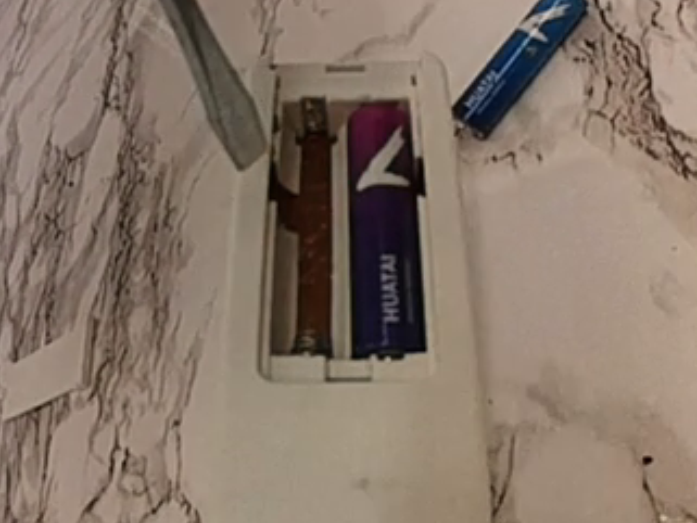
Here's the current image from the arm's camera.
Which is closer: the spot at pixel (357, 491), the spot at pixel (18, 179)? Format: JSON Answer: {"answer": "spot at pixel (357, 491)"}
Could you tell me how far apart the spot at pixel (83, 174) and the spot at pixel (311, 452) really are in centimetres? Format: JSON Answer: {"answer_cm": 24.4}
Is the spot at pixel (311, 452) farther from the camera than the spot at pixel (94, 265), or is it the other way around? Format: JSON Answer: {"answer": "spot at pixel (94, 265)"}
